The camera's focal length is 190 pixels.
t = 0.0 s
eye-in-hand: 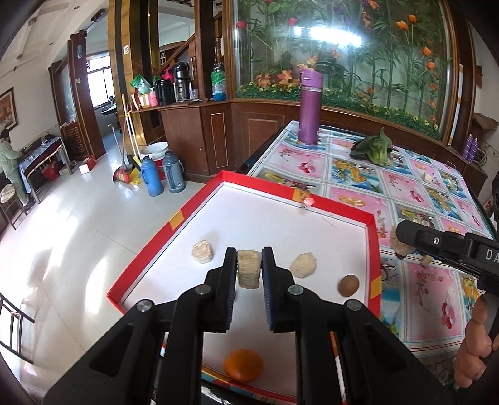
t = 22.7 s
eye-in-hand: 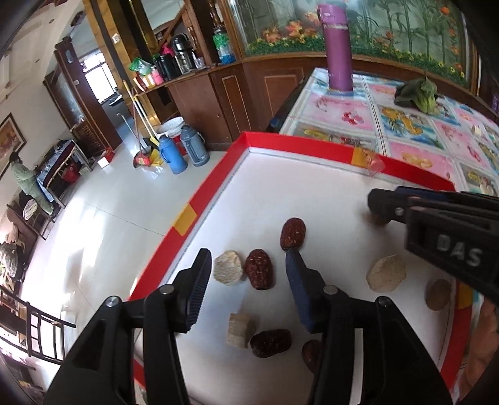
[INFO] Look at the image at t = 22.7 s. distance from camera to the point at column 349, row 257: 5.2 in
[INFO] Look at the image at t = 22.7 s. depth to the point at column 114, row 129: 102.3 in
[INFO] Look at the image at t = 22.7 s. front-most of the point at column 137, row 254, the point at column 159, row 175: the point at column 137, row 254
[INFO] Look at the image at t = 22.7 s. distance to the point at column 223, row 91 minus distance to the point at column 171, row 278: 41.1 in
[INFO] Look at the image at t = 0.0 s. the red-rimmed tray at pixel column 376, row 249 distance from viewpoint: 8.1 in
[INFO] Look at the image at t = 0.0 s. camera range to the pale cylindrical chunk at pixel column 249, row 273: 4.4 in
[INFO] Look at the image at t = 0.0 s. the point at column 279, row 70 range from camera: 43.9 in
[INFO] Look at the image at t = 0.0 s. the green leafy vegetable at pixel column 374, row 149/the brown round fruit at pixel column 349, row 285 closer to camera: the brown round fruit
